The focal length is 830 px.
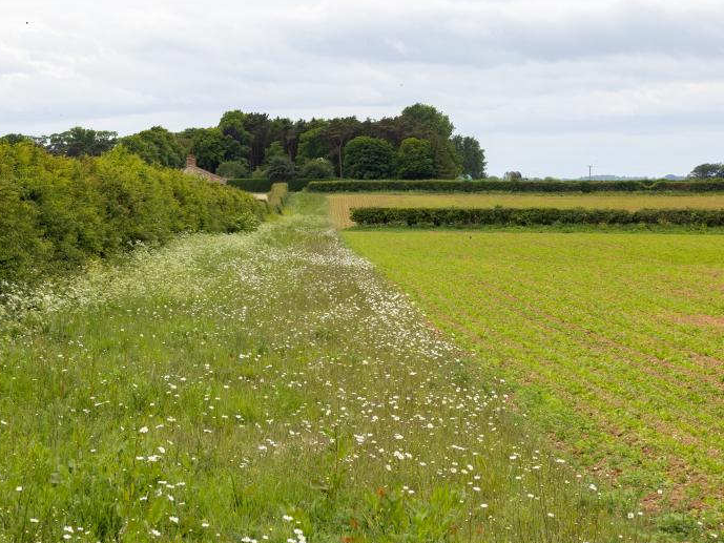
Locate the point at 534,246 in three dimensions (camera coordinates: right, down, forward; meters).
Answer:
(10.44, -1.52, 50.71)

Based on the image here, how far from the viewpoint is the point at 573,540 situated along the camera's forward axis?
6.17 m

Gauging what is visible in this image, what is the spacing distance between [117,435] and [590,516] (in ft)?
14.2

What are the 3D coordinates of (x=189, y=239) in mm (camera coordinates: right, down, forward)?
(-7615, -1388, 36430)

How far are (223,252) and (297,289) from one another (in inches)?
398

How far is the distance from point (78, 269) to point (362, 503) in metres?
16.6

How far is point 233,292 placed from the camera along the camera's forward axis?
19.8 m

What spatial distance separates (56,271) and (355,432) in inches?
530

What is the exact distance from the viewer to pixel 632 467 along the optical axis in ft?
29.7

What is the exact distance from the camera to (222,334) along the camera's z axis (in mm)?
14063

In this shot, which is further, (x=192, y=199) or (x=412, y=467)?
(x=192, y=199)

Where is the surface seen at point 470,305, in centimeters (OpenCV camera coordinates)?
(308, 96, 2380)

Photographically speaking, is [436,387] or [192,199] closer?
[436,387]

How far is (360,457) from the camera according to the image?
307 inches

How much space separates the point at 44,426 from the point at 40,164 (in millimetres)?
14825

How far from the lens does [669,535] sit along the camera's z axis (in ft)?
23.1

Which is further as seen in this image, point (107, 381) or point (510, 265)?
point (510, 265)

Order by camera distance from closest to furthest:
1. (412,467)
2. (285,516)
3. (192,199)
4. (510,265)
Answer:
(285,516) → (412,467) → (510,265) → (192,199)

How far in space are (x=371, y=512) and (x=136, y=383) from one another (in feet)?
14.2

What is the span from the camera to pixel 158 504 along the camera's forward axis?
20.3 feet

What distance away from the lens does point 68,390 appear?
9522 mm

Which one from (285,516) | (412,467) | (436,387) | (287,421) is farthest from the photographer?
(436,387)

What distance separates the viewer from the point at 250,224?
5760cm
